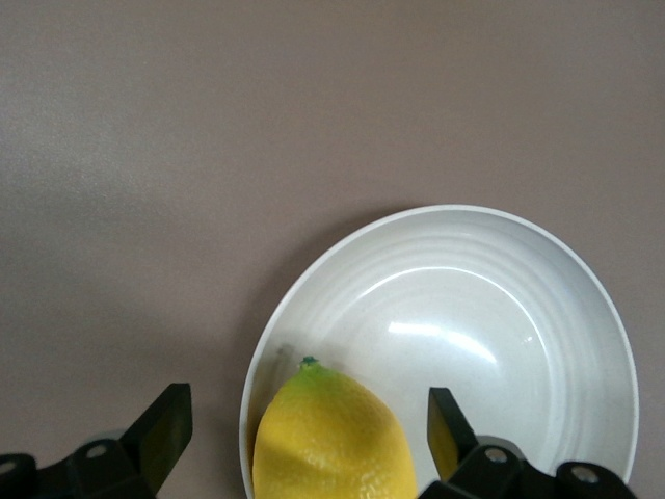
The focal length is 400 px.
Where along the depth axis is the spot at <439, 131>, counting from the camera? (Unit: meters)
approximately 0.208 meters
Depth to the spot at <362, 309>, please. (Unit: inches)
approximately 7.5 inches
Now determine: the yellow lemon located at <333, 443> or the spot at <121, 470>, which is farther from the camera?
the yellow lemon located at <333, 443>
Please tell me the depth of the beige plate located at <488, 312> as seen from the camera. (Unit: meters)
approximately 0.204 meters
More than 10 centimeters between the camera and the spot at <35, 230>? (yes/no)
yes
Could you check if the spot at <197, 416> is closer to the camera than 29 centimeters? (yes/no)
yes
